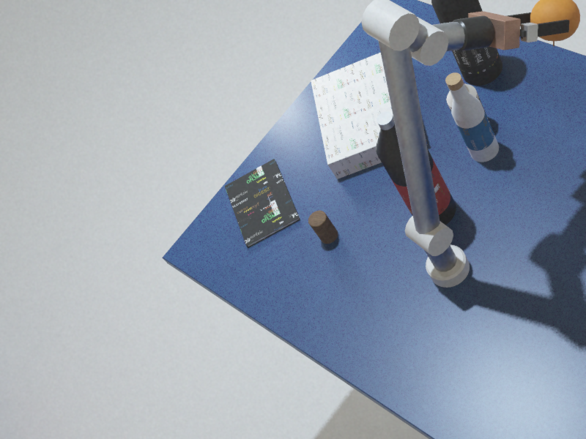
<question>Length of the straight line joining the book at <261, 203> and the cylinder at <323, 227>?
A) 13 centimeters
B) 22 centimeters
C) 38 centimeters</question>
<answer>B) 22 centimeters</answer>
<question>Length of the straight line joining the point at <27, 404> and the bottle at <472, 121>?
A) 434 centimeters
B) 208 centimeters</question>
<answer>B) 208 centimeters</answer>
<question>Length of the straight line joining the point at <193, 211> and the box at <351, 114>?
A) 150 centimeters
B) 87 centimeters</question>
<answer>A) 150 centimeters</answer>
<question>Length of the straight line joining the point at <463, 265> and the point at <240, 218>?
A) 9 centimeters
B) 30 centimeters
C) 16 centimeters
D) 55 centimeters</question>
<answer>D) 55 centimeters</answer>
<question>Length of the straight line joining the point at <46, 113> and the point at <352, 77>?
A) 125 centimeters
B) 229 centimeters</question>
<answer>B) 229 centimeters</answer>
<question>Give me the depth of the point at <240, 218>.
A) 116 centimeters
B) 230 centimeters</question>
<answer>B) 230 centimeters</answer>
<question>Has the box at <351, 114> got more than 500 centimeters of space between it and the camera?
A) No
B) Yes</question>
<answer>A) No</answer>
